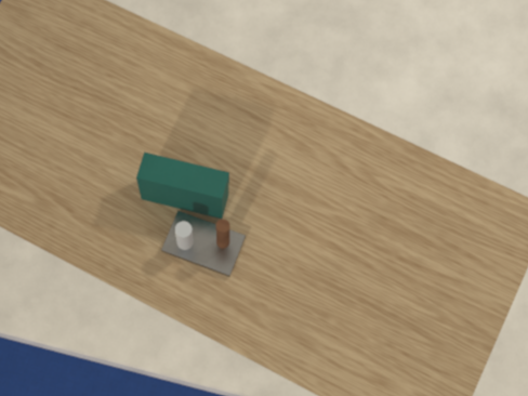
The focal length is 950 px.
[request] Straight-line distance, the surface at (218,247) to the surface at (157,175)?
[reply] 93mm
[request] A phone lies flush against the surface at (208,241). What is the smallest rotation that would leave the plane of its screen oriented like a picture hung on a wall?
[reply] 90 deg
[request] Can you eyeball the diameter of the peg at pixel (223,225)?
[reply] 13mm
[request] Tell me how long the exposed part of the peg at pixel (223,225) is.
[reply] 51mm
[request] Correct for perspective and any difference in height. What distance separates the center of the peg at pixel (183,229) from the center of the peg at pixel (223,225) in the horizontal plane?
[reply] 37mm
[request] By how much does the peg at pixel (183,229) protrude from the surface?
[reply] 40mm
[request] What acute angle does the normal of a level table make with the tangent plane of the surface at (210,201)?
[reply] 0 deg
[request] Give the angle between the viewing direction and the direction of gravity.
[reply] 20 deg
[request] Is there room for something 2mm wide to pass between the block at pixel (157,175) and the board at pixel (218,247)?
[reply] Yep
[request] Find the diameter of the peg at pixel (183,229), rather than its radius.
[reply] 16mm
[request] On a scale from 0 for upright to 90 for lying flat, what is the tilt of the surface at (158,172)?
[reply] 90 deg
